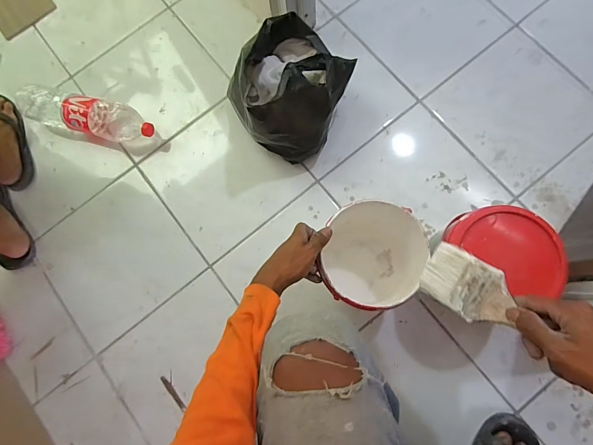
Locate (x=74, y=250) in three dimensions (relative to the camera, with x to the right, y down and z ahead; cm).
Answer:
(-49.7, 6.3, 78.2)

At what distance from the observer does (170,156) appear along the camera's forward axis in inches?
32.13

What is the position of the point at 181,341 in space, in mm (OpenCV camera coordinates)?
(-240, 248, 725)

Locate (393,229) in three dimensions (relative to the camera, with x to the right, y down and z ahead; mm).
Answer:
(202, 15, 720)

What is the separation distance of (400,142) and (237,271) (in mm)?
460

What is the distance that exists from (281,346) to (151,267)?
511 millimetres

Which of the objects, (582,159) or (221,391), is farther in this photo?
(582,159)

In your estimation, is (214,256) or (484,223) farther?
(214,256)

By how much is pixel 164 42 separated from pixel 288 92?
1.497ft

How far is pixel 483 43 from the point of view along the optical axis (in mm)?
788

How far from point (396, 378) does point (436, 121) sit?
556 millimetres

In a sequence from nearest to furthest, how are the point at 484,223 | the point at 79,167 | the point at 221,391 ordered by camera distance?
the point at 221,391 < the point at 484,223 < the point at 79,167

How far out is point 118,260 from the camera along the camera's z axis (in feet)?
2.534

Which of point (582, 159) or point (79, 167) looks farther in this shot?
point (79, 167)

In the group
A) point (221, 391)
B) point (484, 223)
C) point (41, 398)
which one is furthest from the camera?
point (41, 398)

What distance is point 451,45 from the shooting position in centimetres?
79.0

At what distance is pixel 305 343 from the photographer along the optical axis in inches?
13.86

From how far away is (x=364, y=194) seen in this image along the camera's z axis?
0.759 m

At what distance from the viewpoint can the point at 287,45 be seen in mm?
753

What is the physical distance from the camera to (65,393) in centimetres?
71.3

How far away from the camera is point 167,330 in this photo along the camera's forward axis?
73.1cm

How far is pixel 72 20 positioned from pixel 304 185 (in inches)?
29.63

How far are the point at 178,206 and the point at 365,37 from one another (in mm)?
593
